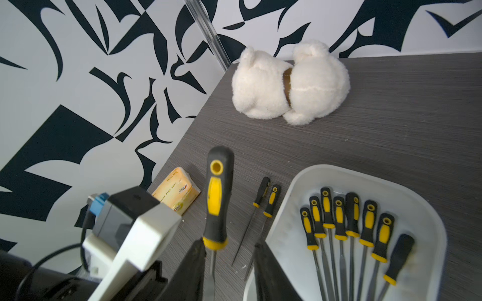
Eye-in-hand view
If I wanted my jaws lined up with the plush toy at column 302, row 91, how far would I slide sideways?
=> right: 5.1 inches
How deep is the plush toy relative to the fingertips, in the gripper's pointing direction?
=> 10.7 inches
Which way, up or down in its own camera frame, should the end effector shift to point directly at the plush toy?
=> up
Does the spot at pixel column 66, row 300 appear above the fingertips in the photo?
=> no
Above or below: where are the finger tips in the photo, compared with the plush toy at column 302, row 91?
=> below
